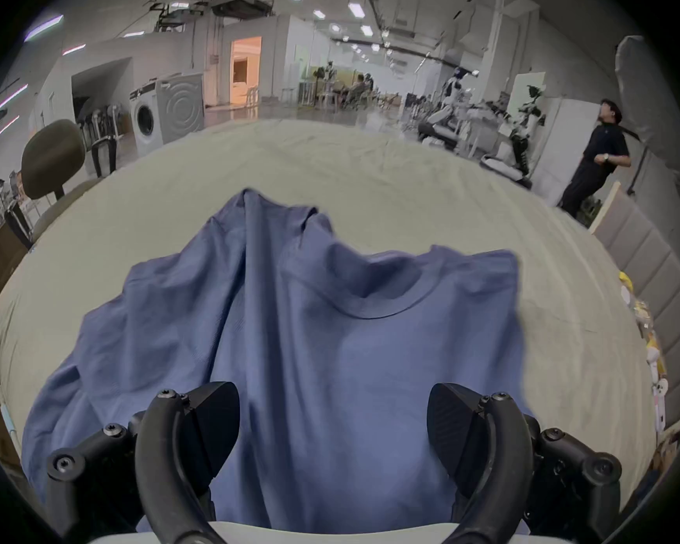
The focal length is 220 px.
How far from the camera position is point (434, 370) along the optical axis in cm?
12.2

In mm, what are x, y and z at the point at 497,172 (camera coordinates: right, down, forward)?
(1860, -1196, 2045)

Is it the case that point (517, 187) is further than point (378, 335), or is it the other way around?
point (517, 187)

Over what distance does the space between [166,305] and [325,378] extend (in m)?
0.13

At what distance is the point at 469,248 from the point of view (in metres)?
0.25

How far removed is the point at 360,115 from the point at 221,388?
5894mm

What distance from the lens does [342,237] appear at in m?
0.23

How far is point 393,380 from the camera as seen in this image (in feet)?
0.40

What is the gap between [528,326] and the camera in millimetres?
175

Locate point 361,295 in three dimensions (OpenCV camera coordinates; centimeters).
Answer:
(1.6, 1.8, 16.4)

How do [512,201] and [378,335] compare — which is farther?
[512,201]

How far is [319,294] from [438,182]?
1.287 feet

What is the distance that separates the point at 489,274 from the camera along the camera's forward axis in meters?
0.16

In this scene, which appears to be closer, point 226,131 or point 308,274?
point 308,274

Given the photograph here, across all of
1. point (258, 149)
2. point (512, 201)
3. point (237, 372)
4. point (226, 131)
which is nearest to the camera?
point (237, 372)

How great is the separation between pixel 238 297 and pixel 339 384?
0.307 feet

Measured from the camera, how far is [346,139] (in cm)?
54.6

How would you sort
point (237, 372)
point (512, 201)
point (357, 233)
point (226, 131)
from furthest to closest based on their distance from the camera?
1. point (226, 131)
2. point (512, 201)
3. point (357, 233)
4. point (237, 372)

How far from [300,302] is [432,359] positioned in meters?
0.09

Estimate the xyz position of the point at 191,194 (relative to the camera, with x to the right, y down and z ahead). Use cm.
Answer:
(-21.5, -11.7, 26.6)

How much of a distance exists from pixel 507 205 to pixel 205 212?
2.027 ft

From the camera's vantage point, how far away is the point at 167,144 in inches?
19.38

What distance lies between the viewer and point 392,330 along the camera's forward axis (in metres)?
0.14
